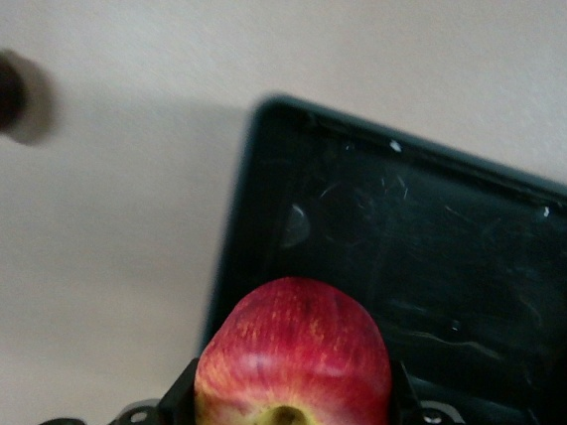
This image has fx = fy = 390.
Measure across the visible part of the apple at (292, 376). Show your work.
Physical span ≈ 6.6 cm
Edges: (195, 376), (390, 376)
Apparent span = 390 − 195 = 195 px
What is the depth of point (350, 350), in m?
0.124
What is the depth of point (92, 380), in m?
0.355
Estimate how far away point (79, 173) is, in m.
0.295
